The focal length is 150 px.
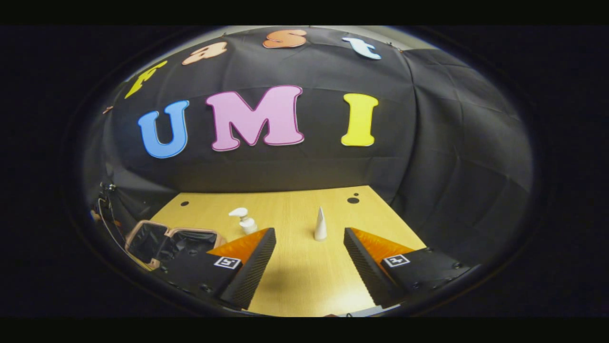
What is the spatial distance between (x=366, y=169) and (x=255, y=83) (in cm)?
62.9

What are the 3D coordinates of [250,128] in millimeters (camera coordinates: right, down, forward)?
(-199, -225, 465)

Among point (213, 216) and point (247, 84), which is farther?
point (213, 216)

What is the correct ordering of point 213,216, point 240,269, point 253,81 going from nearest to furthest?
point 240,269 → point 253,81 → point 213,216

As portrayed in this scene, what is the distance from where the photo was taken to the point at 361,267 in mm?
86

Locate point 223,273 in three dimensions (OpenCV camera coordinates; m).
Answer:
(-0.046, 0.058, 0.053)

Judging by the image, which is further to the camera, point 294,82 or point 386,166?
point 386,166

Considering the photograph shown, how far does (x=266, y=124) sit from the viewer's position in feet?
1.527

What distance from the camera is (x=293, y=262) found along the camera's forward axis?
0.323m

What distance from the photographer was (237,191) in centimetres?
64.0

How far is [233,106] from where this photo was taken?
397mm

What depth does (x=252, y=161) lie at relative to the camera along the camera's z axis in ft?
1.810

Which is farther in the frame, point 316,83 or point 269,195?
point 269,195

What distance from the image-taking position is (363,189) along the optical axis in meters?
0.664

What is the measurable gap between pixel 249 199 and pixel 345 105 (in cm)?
60.0

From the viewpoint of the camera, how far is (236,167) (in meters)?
0.562

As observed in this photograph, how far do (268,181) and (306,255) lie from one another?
0.397 m

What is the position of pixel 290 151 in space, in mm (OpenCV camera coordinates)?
(-54, -139, 545)

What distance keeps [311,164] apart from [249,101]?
1.256 feet

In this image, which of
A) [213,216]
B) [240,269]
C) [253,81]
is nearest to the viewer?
[240,269]

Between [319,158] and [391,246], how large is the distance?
51.8 centimetres

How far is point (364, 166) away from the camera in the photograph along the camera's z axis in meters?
0.619

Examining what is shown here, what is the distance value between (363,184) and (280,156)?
0.427m
